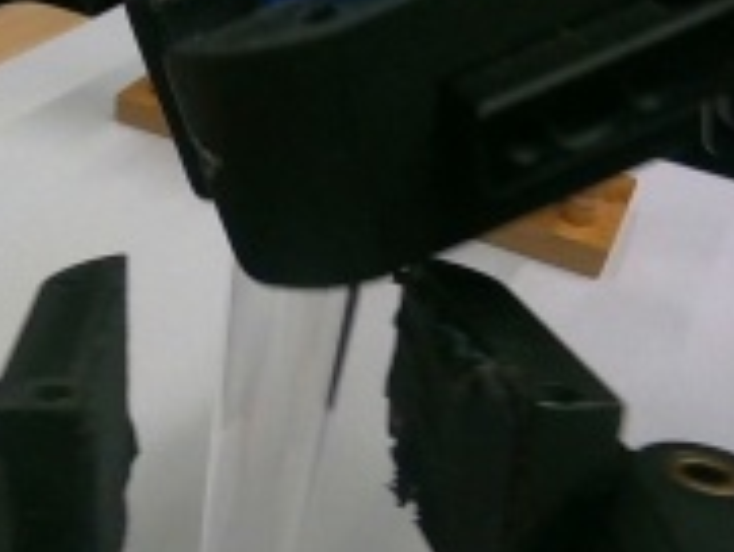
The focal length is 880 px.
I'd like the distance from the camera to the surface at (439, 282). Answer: Close to 99 mm.
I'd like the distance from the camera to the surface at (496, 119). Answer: Close to 72 mm.
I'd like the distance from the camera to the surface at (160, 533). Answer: Close to 249 mm.
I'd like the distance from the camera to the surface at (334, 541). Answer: Close to 259 mm.
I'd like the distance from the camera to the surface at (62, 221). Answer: Close to 362 mm.
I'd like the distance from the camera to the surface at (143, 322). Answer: Close to 320 mm.
